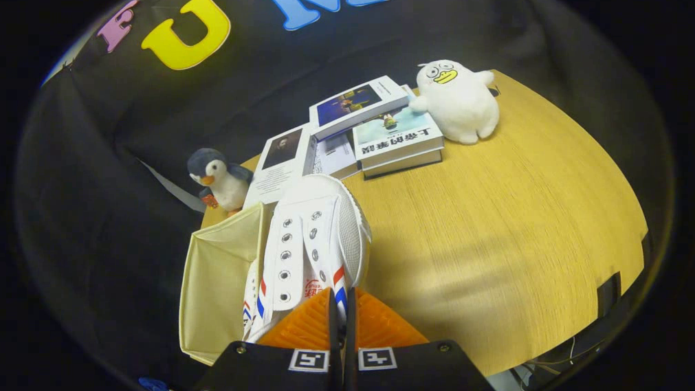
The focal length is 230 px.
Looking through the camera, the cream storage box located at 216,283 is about 34.1 cm away.
